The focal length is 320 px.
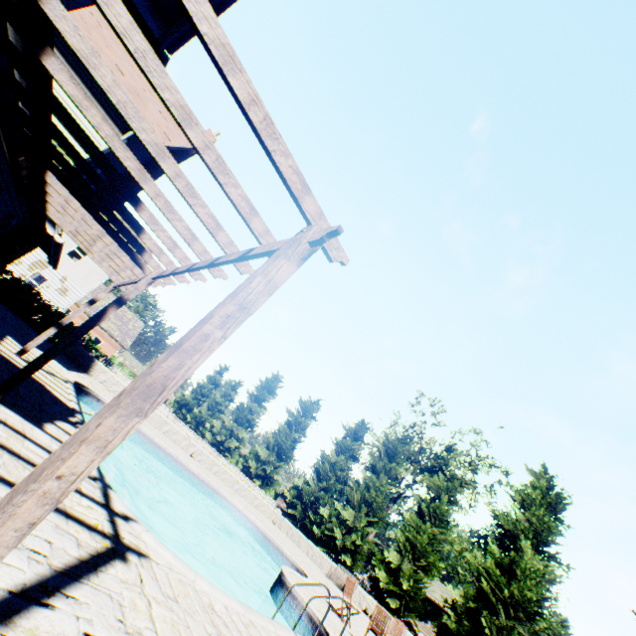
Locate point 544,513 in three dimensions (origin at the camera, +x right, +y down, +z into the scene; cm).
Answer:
(1429, 1234, 2009)

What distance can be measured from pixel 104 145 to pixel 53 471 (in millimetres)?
11394

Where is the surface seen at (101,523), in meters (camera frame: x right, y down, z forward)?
(-2.68, 2.54, 3.94)

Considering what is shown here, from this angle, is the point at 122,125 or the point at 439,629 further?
the point at 439,629

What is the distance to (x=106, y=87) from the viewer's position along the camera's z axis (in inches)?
114

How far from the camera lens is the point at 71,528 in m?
3.34

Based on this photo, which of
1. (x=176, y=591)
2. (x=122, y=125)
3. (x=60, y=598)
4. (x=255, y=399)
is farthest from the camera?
(x=255, y=399)

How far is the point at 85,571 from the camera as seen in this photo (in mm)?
2908

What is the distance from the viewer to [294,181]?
91.4 inches

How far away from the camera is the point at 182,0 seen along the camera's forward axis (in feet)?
5.86

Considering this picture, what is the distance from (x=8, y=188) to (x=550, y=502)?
2993cm

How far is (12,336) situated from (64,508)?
9897 millimetres

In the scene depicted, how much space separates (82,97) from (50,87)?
1.33 m

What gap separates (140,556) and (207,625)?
1124mm

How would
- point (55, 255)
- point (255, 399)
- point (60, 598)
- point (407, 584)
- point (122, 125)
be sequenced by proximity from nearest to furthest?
1. point (60, 598)
2. point (122, 125)
3. point (55, 255)
4. point (407, 584)
5. point (255, 399)

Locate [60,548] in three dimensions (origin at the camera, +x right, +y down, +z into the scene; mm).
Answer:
(-2373, 2117, 2926)

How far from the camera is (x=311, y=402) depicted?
120 ft

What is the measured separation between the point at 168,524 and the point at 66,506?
50.0 ft

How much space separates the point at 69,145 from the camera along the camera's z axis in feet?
15.0

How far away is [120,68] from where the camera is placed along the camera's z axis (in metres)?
11.0

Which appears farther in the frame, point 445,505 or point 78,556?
point 445,505

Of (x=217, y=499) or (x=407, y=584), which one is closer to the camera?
(x=217, y=499)

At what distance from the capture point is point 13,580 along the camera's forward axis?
2.23m
